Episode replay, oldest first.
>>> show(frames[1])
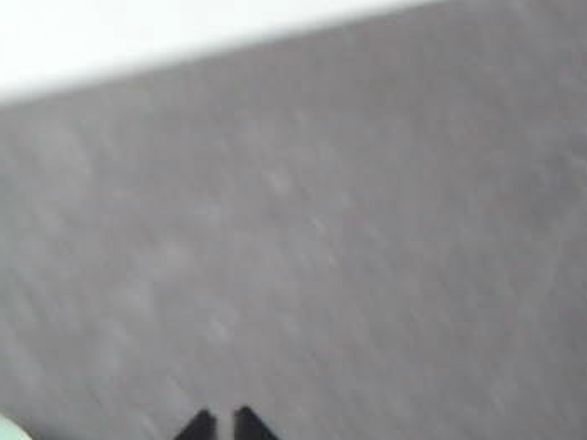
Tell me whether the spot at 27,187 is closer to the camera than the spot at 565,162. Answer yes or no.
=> no
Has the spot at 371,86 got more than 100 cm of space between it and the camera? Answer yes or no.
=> no
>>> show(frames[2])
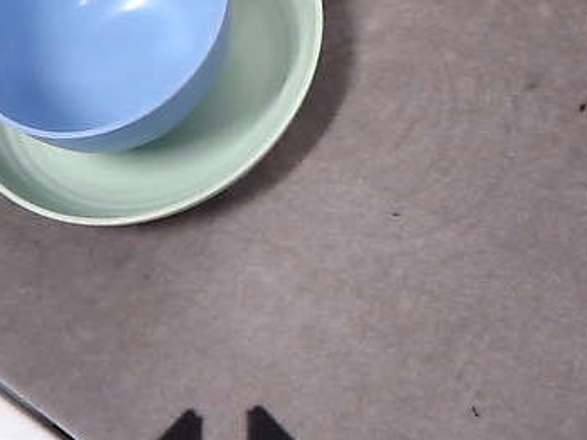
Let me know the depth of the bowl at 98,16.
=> 41.1 cm
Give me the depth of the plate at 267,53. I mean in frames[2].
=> 39.7 cm
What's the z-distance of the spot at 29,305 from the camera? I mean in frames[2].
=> 37.0 cm
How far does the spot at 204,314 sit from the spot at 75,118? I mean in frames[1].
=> 35.3 cm
